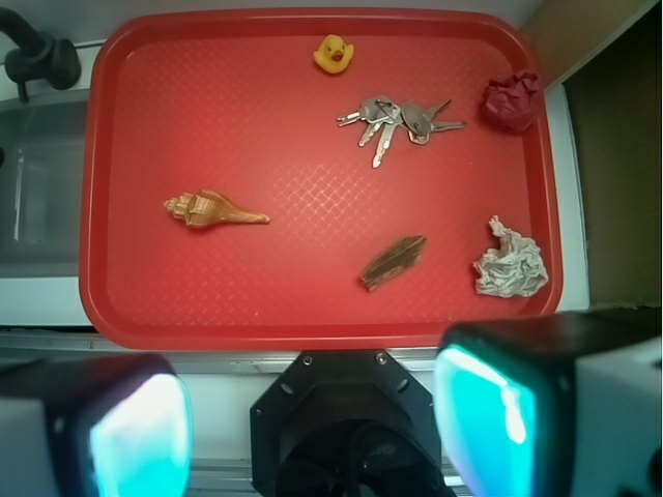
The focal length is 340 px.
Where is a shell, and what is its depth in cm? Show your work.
Location: (211, 211)
Opposite edges: (215, 193), (217, 223)
Size in the image = sqrt((217 - 215)^2 + (223 - 193)^2) = 30 px
Actual size ≈ 2.4 cm
Distance from the camera = focal length * actual size / size in the image = 340 * 2.4 / 30 = 27.2 cm
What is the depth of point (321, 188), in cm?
29.8
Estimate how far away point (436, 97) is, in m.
0.308
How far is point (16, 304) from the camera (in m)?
0.285
